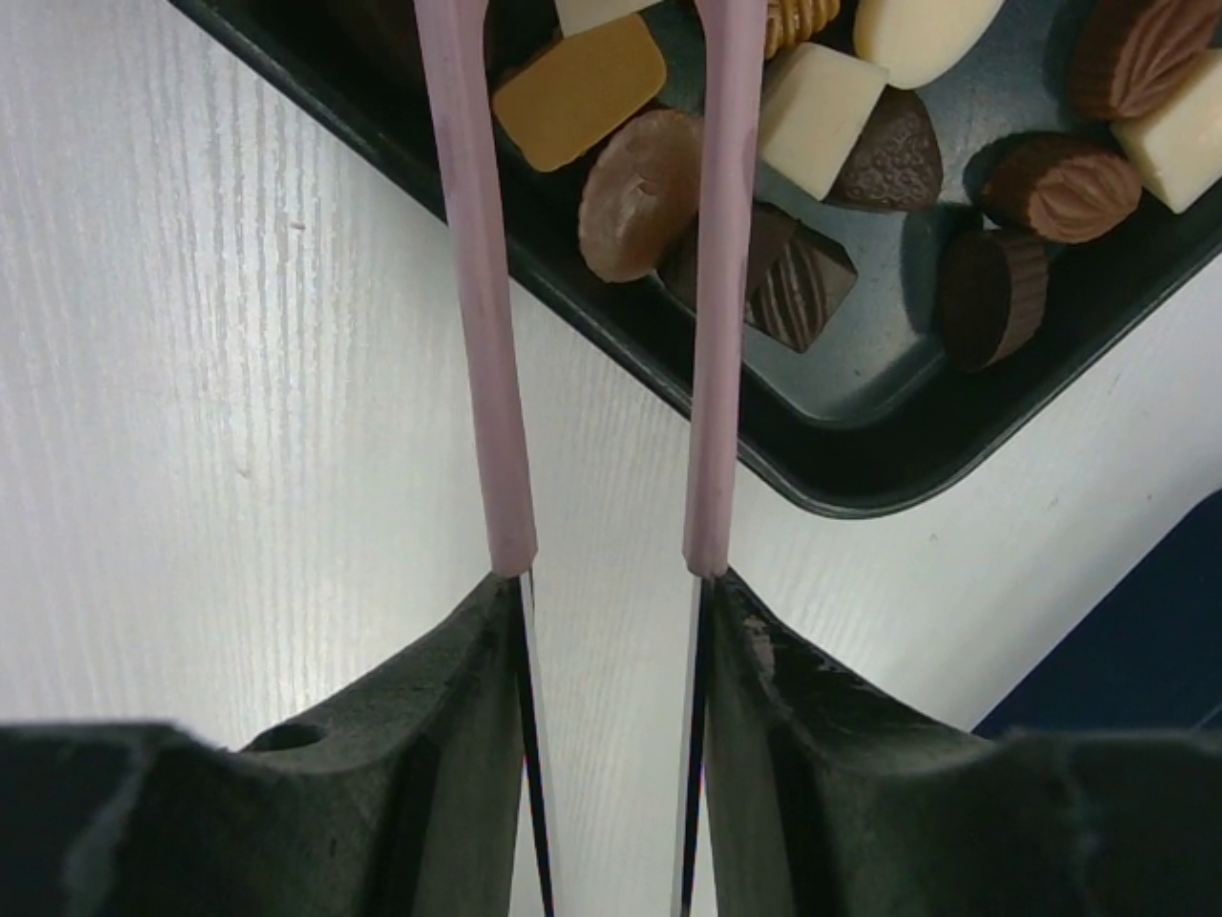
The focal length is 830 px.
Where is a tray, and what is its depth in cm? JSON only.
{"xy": [865, 421], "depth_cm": 23.0}
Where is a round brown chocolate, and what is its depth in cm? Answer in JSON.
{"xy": [642, 190], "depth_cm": 16.6}
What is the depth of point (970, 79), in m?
0.18
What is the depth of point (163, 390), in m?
0.18
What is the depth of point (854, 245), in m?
0.20
